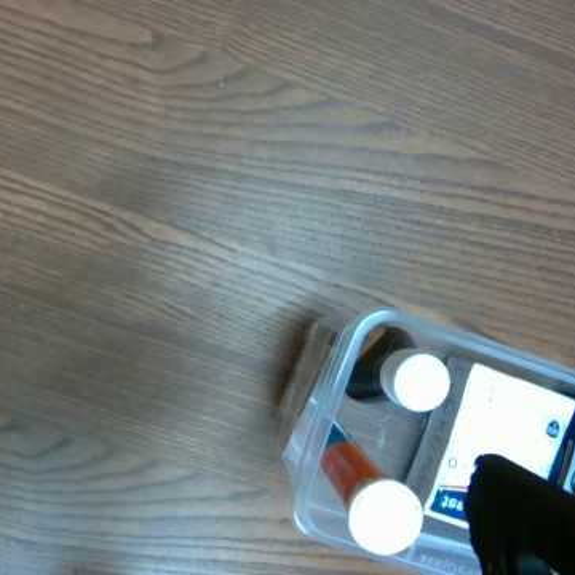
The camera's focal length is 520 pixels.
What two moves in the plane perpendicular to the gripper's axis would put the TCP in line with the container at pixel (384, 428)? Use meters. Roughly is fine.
right 0.12 meters, down 0.19 meters
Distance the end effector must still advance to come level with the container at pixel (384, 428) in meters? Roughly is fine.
0.23 meters
